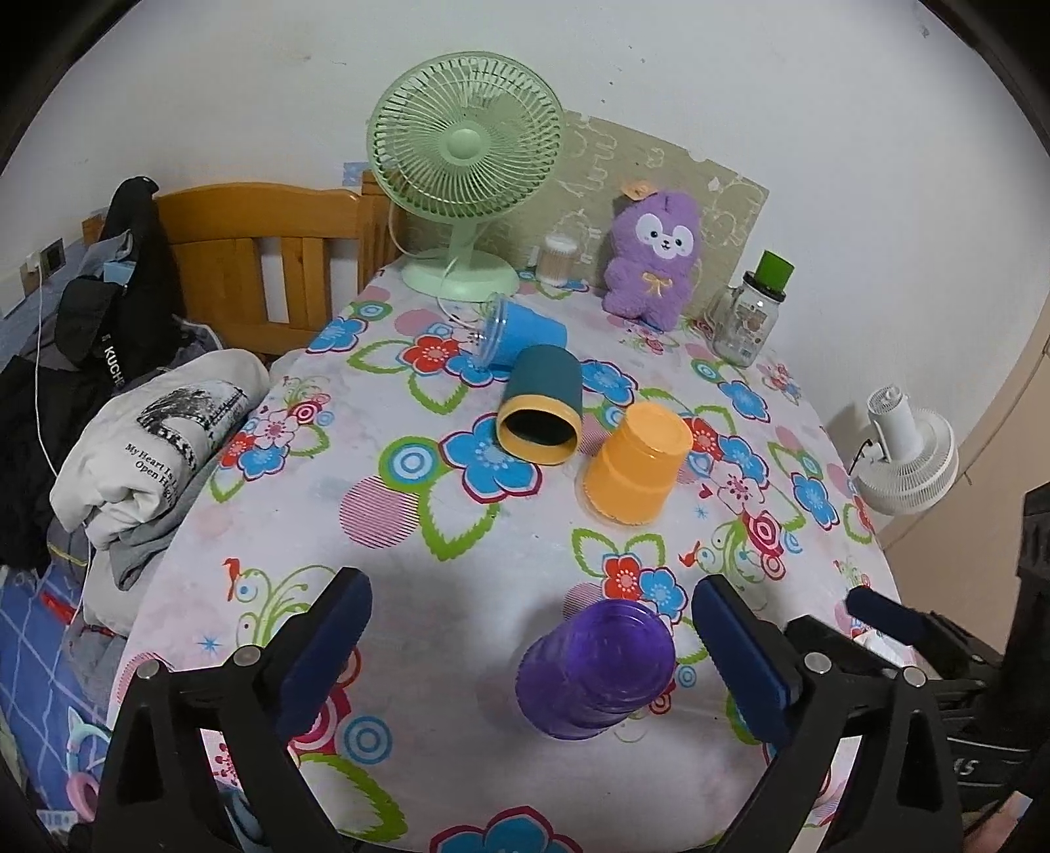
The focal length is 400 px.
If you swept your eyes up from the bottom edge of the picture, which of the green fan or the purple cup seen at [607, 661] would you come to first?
the purple cup
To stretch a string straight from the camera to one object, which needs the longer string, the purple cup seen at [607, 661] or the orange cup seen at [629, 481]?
the orange cup
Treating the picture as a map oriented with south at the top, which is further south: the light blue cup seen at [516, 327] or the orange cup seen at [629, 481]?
the light blue cup
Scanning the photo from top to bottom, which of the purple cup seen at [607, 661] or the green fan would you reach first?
the green fan
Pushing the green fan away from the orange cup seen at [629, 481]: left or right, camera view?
left
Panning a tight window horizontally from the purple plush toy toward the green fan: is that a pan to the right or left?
left
